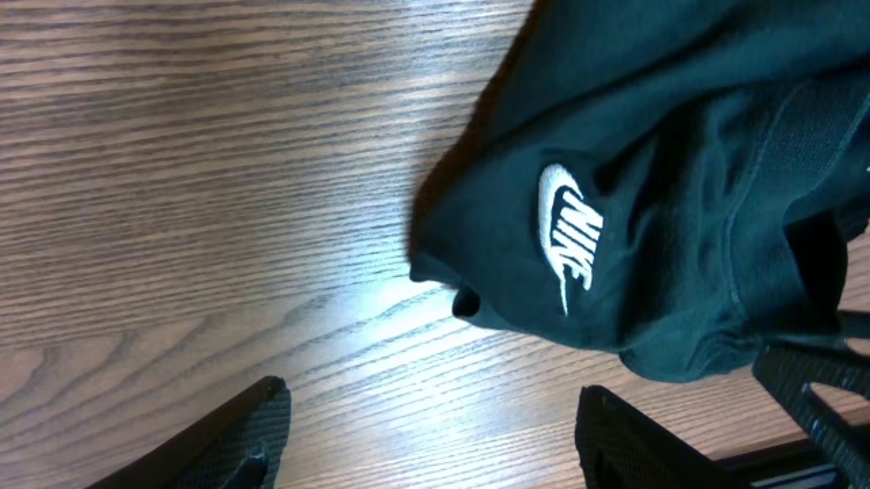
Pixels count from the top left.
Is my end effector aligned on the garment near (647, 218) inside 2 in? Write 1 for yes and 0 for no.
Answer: 0
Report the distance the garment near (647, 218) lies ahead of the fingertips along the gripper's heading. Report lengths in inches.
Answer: 3.5 in
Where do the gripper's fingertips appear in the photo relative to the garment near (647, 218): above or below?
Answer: below
